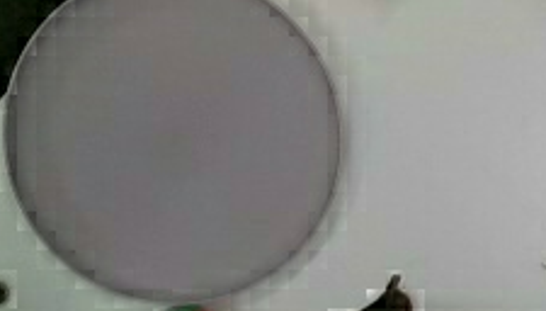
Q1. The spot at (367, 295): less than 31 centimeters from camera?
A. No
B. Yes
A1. A

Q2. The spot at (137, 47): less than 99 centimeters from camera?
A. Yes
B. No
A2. A

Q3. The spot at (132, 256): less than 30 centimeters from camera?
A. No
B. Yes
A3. A

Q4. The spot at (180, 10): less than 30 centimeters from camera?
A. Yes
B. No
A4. B

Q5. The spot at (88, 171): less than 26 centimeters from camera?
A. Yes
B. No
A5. B

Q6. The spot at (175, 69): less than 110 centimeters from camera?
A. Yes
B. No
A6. A

